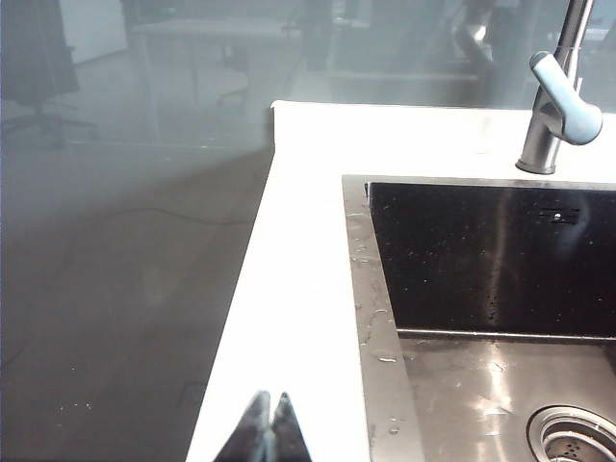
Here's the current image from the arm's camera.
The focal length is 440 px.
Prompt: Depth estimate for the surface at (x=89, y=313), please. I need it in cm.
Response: 73.9 centimeters

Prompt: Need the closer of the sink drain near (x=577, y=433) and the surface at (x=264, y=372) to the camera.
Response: The surface at (x=264, y=372)

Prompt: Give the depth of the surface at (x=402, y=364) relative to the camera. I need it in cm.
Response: 23.0 centimeters

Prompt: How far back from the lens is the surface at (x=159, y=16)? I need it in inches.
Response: 21.2 inches

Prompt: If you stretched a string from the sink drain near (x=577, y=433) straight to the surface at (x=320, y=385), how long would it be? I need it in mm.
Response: 373 millimeters

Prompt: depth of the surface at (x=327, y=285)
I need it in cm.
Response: 29.9 centimeters

